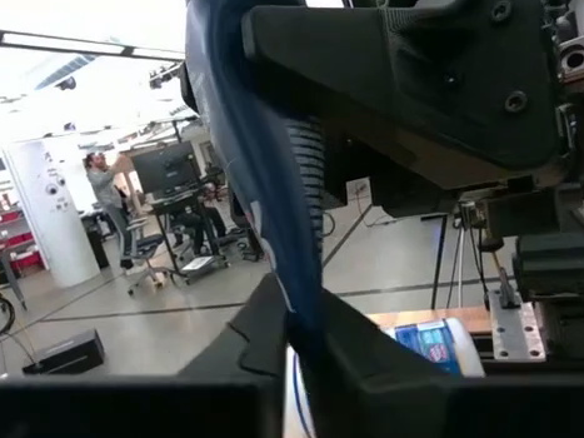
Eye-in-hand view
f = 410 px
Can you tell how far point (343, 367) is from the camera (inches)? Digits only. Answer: 2.6
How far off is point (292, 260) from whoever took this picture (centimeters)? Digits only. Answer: 8.4
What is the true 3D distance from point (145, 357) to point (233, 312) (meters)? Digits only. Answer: 0.725
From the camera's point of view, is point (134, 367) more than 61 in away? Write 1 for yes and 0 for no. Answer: 1
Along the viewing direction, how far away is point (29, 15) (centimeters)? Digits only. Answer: 373.4
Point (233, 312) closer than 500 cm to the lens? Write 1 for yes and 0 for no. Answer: 1
